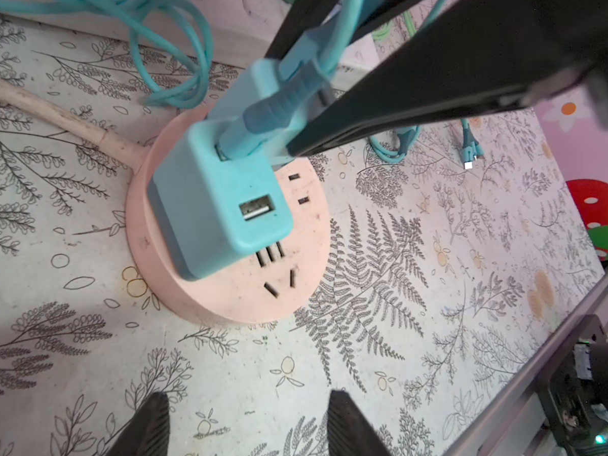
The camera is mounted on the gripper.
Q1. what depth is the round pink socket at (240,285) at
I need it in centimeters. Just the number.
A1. 14.3

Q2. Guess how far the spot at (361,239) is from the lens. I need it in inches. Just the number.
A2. 9.8

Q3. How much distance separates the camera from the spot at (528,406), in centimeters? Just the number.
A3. 33.6

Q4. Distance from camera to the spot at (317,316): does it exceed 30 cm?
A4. no

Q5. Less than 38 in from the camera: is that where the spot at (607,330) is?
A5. yes

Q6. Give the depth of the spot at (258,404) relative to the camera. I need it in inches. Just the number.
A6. 6.6

